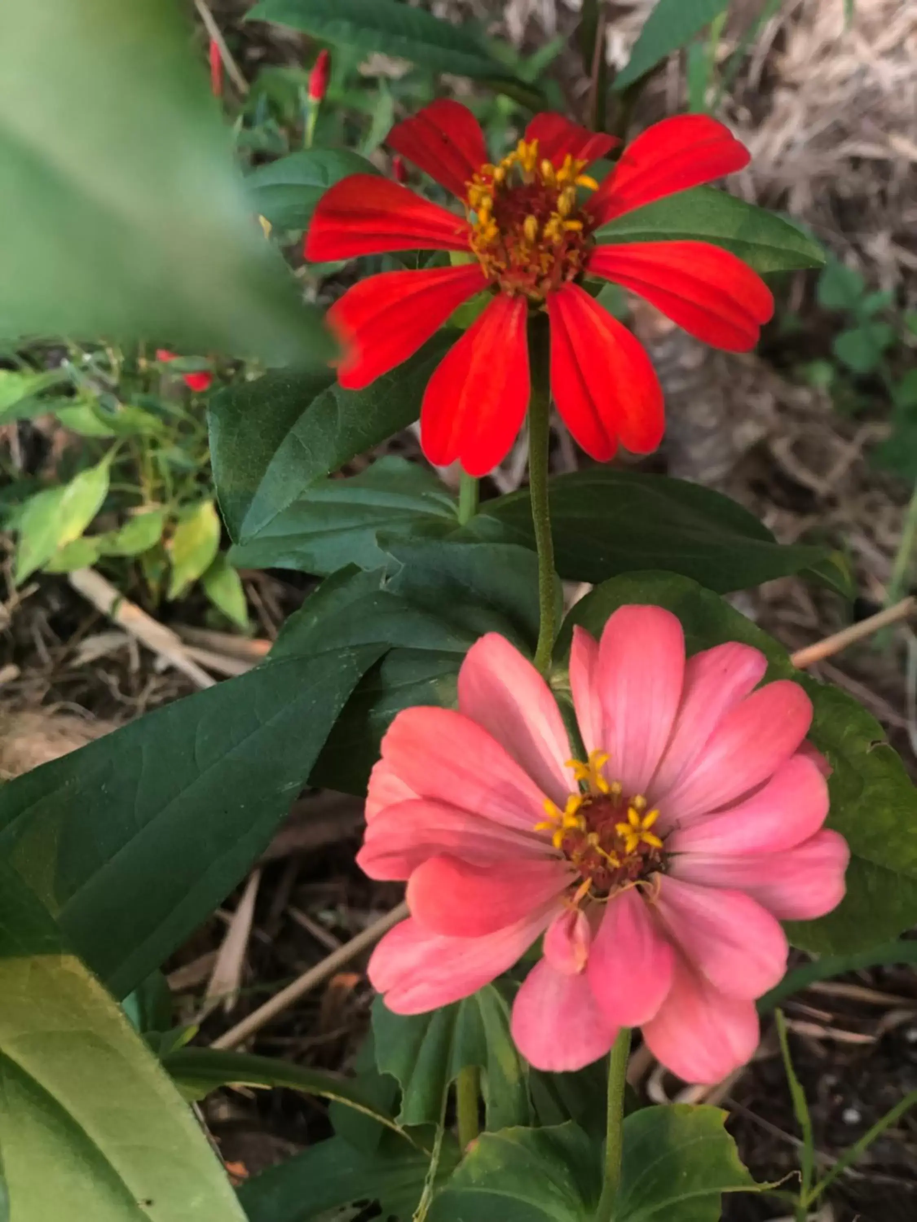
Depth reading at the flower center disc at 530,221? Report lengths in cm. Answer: ~23.0 cm
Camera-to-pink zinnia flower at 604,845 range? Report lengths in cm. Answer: ~20.9 cm
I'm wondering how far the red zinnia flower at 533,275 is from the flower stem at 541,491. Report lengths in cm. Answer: ~4.0 cm
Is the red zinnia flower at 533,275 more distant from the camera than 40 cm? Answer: no
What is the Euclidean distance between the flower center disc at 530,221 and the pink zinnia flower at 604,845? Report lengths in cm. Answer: ~9.0 cm
